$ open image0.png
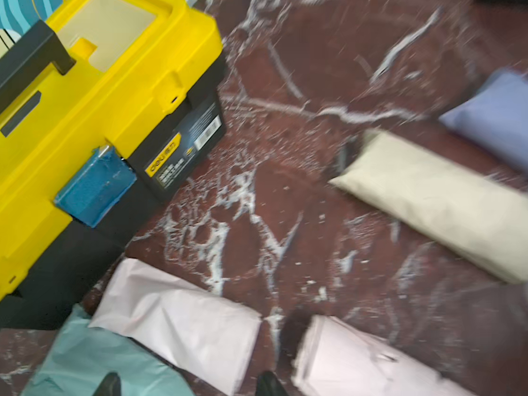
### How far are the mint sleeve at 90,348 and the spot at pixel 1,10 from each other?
The distance from the mint sleeve at 90,348 to the spot at pixel 1,10 is 389 mm.

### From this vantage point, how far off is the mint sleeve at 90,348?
The estimated depth of the mint sleeve at 90,348 from the camera is 308 mm.

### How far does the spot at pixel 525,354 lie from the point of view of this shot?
The range from the camera to the spot at pixel 525,354 is 321 mm.

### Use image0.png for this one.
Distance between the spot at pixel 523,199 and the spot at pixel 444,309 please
The estimated distance from the spot at pixel 444,309 to the spot at pixel 523,199 is 108 mm.

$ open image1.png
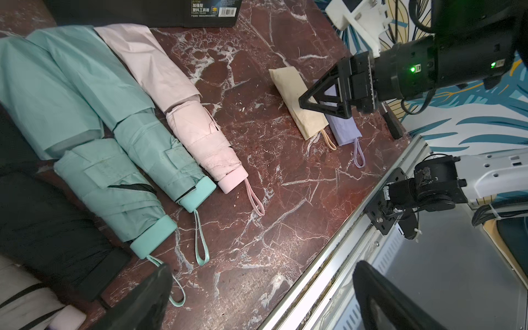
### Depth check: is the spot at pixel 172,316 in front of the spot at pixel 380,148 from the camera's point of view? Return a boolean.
true

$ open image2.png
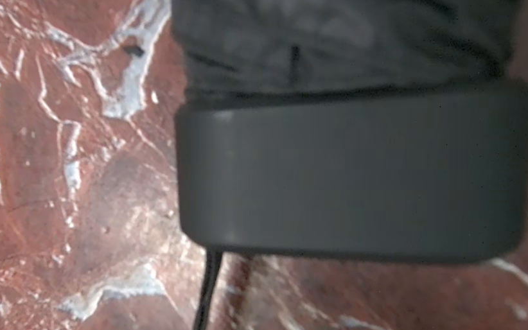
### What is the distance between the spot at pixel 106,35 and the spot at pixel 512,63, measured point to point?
Between the spot at pixel 106,35 and the spot at pixel 512,63, the distance is 82 mm.

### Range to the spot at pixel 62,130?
The distance from the camera to the spot at pixel 62,130 is 104 mm.

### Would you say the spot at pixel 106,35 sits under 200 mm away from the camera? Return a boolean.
true

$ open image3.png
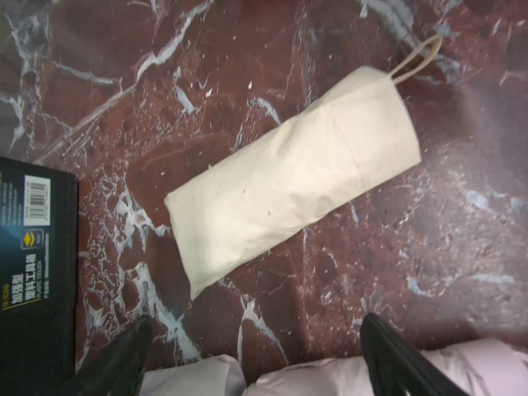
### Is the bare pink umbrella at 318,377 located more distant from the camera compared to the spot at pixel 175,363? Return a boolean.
false

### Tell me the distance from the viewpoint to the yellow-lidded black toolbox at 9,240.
As far as I can tell, the yellow-lidded black toolbox at 9,240 is 173 mm from the camera.

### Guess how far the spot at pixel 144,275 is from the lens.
As far as I can tell, the spot at pixel 144,275 is 204 mm from the camera.

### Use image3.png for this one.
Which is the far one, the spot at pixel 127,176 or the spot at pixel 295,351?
Comparing the spot at pixel 127,176 with the spot at pixel 295,351, the object at greater depth is the spot at pixel 127,176.

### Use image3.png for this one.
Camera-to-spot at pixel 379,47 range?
The distance from the camera to the spot at pixel 379,47 is 168 mm.

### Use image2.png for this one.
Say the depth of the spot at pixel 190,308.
As far as I can tell, the spot at pixel 190,308 is 100 mm from the camera.

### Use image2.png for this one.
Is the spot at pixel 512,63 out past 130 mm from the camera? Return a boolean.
false

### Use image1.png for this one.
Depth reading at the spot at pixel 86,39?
The spot at pixel 86,39 is at a depth of 289 mm.

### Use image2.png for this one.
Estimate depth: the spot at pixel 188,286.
The spot at pixel 188,286 appears at a camera distance of 100 mm.

